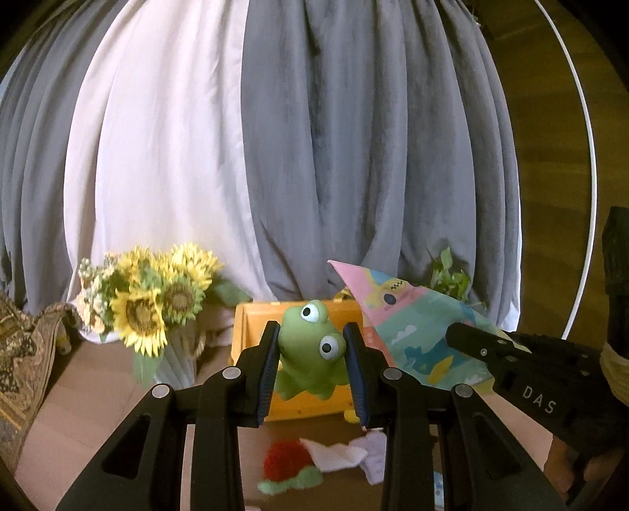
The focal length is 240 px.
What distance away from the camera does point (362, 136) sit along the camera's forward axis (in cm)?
46.6

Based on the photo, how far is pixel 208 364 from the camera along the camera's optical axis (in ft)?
1.53

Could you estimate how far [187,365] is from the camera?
0.37 meters

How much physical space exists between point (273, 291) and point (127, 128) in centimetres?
52.9

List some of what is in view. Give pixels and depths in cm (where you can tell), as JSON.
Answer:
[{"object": "orange storage box", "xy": [251, 326]}, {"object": "green toy frog", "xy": [310, 353], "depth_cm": 9.3}]

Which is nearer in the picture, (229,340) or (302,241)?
(302,241)

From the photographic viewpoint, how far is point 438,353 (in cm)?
14.3

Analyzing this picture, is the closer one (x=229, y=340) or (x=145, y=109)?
(x=145, y=109)

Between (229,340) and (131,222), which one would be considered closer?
(131,222)

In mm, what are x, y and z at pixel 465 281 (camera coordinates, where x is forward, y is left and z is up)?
(404, -302, -29)

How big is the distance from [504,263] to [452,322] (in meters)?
0.46

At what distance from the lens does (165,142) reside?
381mm

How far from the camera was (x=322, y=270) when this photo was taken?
53.6 cm

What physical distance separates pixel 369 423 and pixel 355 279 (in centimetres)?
13.8

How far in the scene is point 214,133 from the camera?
389mm

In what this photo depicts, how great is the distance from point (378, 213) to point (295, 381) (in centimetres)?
42.6

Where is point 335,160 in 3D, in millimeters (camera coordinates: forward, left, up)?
(450, -47, 214)

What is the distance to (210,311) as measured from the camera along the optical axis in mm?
507
